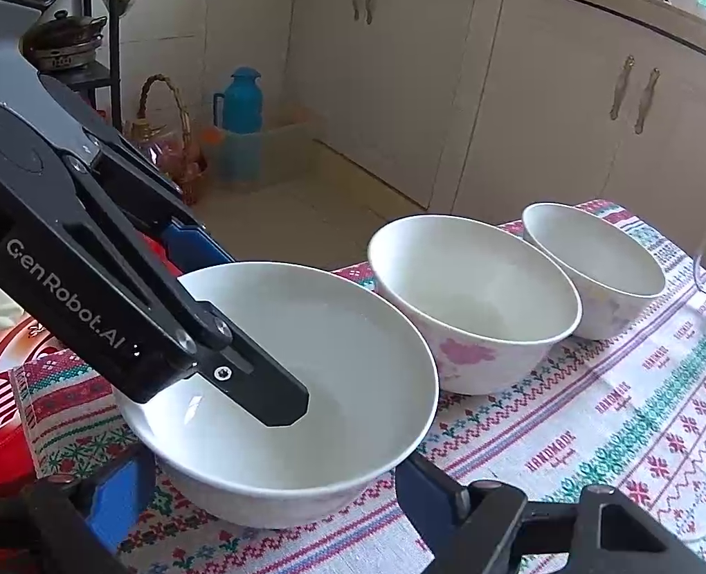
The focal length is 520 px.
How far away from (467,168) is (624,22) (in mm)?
570

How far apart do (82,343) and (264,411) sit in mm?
61

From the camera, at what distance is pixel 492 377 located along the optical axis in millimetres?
227

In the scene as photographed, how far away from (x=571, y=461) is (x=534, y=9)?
1.067 meters

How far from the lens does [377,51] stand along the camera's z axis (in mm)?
1398

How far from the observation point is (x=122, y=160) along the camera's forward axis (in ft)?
0.568

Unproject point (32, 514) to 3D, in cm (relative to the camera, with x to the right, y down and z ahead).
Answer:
(-5.4, 3.8, 6.9)

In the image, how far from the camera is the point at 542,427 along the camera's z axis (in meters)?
0.246

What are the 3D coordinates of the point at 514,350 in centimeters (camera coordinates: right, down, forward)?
(6.9, 2.6, 21.2)

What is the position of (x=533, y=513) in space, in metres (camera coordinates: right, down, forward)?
(0.036, 0.042, 0.087)

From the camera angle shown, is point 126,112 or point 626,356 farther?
point 126,112

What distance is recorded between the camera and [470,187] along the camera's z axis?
1296 millimetres

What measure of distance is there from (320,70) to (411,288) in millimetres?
1524

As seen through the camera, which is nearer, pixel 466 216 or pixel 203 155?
pixel 466 216

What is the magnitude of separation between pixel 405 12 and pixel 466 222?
3.962ft

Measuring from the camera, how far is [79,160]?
0.129 metres

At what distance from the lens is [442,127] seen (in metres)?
1.308

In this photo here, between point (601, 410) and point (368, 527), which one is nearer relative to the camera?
point (368, 527)

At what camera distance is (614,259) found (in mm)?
339

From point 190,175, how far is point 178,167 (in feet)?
0.161

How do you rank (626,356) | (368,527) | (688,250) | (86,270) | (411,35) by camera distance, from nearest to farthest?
(86,270) → (368,527) → (626,356) → (688,250) → (411,35)

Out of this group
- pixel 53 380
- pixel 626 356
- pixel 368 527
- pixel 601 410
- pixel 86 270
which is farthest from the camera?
pixel 626 356

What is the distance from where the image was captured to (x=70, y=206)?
9.9 cm
